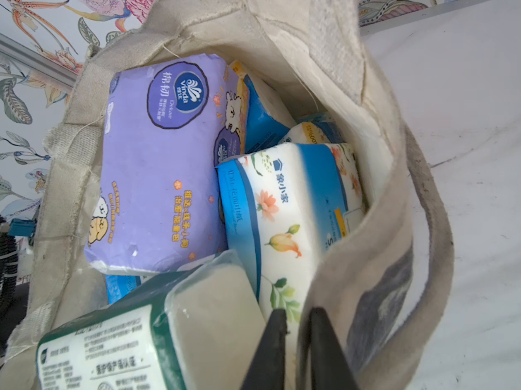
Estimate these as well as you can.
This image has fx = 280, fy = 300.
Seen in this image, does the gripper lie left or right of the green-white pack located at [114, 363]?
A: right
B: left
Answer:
A: right
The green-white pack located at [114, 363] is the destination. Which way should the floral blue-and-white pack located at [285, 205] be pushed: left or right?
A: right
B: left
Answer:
B: left
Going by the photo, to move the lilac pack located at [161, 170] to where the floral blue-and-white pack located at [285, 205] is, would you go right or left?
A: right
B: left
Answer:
A: right
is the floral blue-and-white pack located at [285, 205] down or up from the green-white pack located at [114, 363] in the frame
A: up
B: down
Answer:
A: up
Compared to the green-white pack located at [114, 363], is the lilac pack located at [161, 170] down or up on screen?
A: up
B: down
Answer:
A: up
